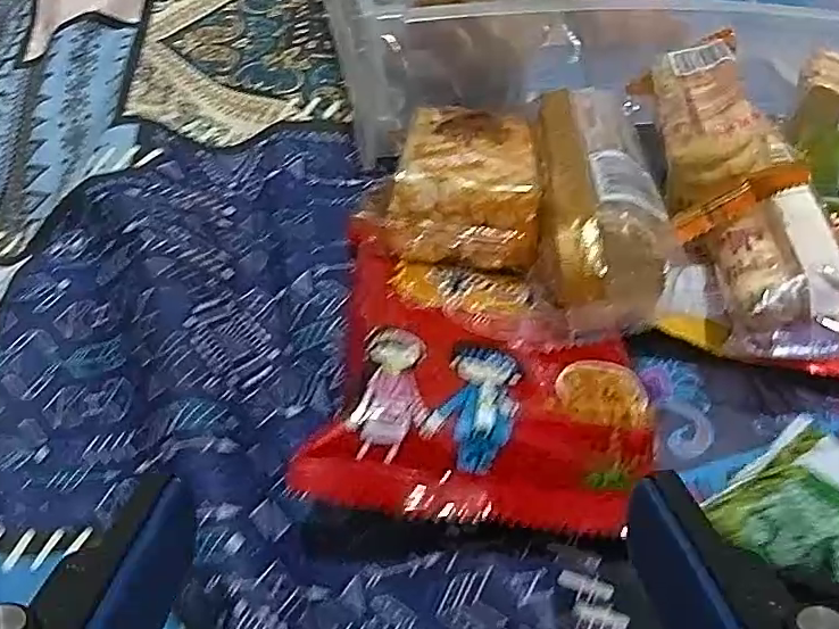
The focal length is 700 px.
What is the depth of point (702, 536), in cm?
9.1
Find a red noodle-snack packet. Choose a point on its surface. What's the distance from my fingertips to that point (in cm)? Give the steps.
Where the fingertips would meet: pixel (412, 480), depth ≈ 13.1 cm
Red noodle-snack packet: pixel (466, 423), depth ≈ 15.9 cm
Forward = object depth - fingertip depth = 15.9 - 13.1 = 2.8 cm
Right of the fingertips ≈ 1.2 cm
Down from the fingertips ≈ -0.6 cm
Distance = √(forward² + right² + down²) = √(2.8² + 1.2² + (-0.6)²) = 3.1 cm
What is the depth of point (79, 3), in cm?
33.5
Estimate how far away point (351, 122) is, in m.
0.30
